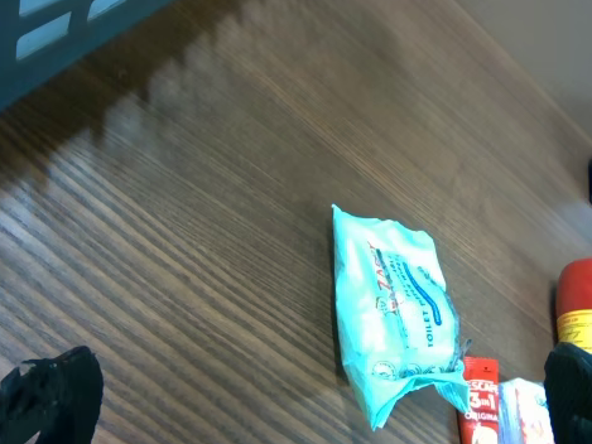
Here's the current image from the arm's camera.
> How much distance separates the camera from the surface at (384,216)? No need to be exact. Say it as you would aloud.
twenty-nine centimetres
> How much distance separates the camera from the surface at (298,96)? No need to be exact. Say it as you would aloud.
thirty centimetres
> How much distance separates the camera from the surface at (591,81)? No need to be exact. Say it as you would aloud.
fifty-two centimetres
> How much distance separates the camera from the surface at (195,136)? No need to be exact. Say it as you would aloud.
twenty-four centimetres
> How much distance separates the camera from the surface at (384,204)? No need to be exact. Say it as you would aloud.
twenty-nine centimetres
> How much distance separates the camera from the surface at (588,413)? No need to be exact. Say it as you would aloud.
seven centimetres
